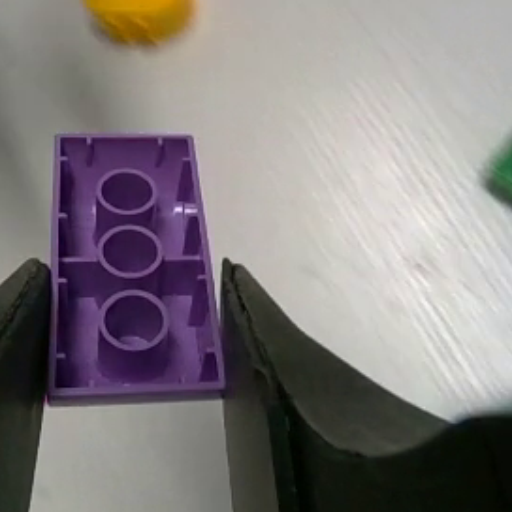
The purple lego located at (134, 302) width? Round it.
3 cm.
what depth is the purple lego located at (134, 302) at
Round it.
14 cm.
